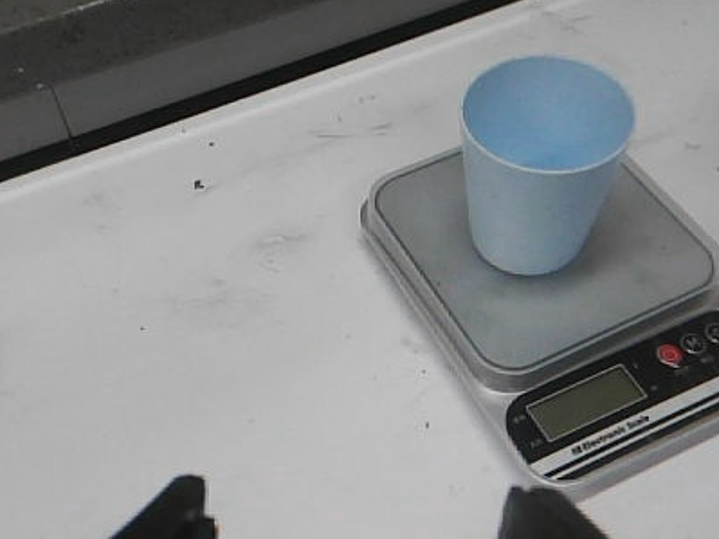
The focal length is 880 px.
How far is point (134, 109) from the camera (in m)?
0.560
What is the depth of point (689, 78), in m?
0.579
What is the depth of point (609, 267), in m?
0.440
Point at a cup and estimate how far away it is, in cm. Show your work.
Location: (545, 127)
Opposite edges: (547, 56), (547, 271)
Span in pixels = 271 - 56 = 215 px
Physical span ≈ 9.8 cm
Depth = focal length * physical span / span in pixels = 880 * 9.8 / 215 = 40.1 cm
